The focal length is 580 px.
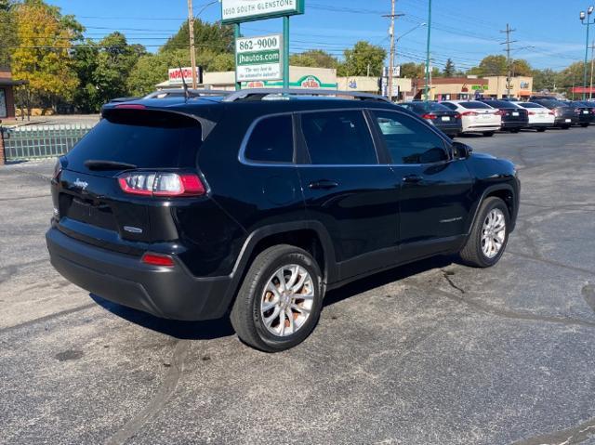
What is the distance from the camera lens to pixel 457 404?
3449 millimetres

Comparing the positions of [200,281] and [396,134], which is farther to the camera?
[396,134]

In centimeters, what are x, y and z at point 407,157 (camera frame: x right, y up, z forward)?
(97, 57, 513)

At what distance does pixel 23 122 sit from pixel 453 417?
5296cm

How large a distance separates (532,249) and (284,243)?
4.09 m

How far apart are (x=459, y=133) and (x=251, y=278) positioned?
76.1 ft

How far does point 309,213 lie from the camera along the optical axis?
413 cm

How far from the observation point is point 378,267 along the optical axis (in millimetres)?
4875

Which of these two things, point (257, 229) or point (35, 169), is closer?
point (257, 229)

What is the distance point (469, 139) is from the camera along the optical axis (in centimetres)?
2395

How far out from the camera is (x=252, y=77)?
1964cm

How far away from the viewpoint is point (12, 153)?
16.7 m

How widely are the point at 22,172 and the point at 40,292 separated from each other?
10141 mm

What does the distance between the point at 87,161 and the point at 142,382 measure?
61.6 inches

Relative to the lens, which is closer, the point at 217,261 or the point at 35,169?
the point at 217,261

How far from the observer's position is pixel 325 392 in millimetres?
3586

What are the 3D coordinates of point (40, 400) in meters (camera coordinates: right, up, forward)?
(-1.53, -1.06, 3.47)

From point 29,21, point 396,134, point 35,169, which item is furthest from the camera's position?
point 29,21

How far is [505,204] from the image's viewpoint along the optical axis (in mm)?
6289

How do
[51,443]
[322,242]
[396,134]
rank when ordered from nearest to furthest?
[51,443], [322,242], [396,134]

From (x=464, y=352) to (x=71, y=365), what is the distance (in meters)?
2.73

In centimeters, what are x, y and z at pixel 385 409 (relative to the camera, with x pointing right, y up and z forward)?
(51, -109, 340)

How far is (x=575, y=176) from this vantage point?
13664mm
